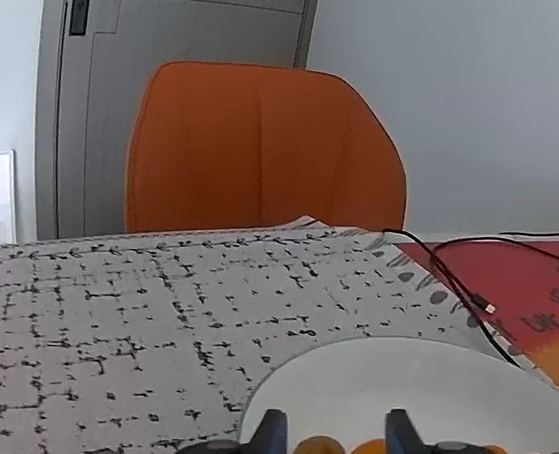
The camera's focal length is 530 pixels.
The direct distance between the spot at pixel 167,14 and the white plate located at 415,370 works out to 151.5 cm.
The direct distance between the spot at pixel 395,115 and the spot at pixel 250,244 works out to 94.9 cm.
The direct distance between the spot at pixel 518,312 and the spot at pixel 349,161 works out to 45.4 cm.
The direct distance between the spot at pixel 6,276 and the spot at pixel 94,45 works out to 127.9 cm.
